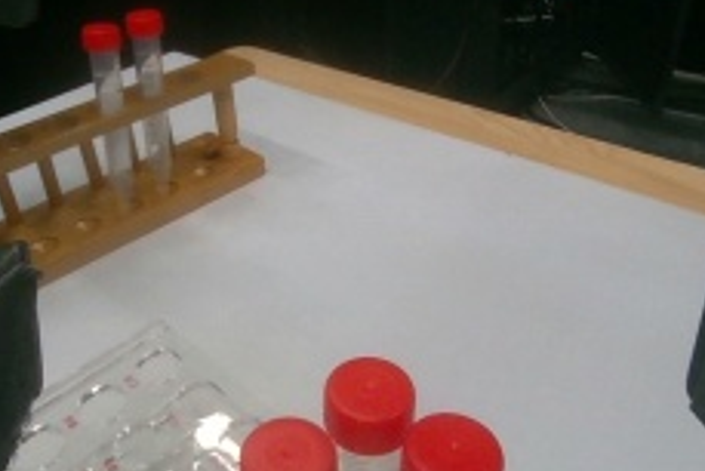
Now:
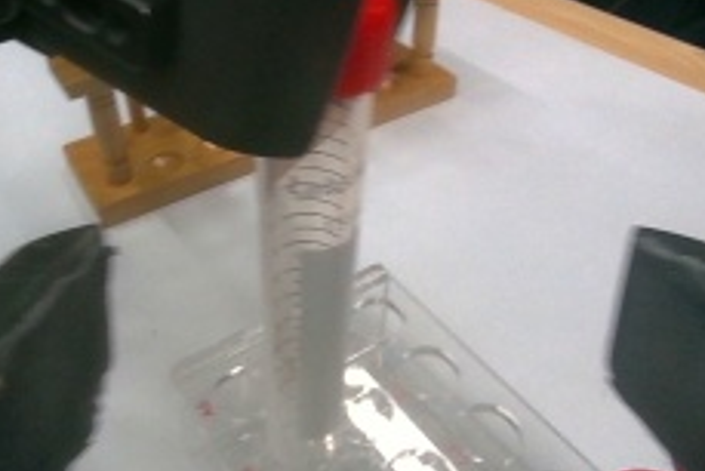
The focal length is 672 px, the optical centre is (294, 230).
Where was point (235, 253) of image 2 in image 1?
[65, 341]
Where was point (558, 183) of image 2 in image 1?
[354, 234]
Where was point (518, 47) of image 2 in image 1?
[320, 125]
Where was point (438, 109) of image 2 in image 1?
[251, 186]
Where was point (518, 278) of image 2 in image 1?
[320, 320]
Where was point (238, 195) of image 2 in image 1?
[68, 288]
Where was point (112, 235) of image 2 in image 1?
out of view
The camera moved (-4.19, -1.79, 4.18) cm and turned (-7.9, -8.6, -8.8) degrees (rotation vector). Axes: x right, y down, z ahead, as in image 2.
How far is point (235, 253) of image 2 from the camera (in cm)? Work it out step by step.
In image 1: (65, 341)
Lens distortion: small
Corrected for the turn = (65, 341) rotated by (7.9, 8.6, 8.8) degrees = (168, 218)
Shift in x = 168 − 235 = -67 px
Pixels from centre = 168 − 294 = -126 px
Depth = (focal length × move right − pixels from centre × move ahead) ÷ shift = (672 × (-4.19) − (-126) × 4.18) ÷ (-67) = (-2815.68 − (-526.68)) ÷ (-67) = -2289 ÷ (-67) = 34.2 cm
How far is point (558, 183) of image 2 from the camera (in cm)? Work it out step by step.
In image 1: (354, 234)
Lens distortion: small
Corrected for the turn = (354, 234) rotated by (7.9, 8.6, 8.8) degrees = (464, 157)
Shift in x = 464 − 558 = -94 px
Pixels from centre = 464 − 294 = 170 px
Depth = (focal length × move right − pixels from centre × move ahead) ÷ shift = (672 × (-4.19) − 170 × 4.18) ÷ (-94) = (-2815.68 − 710.6) ÷ (-94) = -3526.28 ÷ (-94) = 37.5 cm
